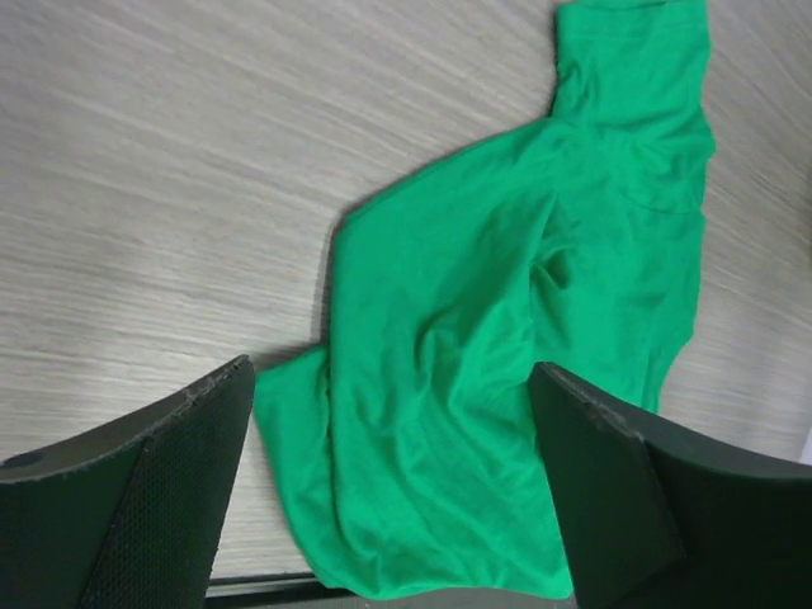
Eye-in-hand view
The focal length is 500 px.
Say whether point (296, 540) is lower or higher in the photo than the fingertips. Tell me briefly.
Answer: In the photo, point (296, 540) appears lower than the fingertips.
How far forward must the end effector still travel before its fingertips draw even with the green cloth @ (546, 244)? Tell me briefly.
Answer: Roughly 7 in.
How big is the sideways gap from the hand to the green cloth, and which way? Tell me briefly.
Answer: From here, 4 in right.
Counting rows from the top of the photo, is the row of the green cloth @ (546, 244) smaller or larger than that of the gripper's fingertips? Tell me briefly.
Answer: The row number is smaller for the green cloth @ (546, 244).
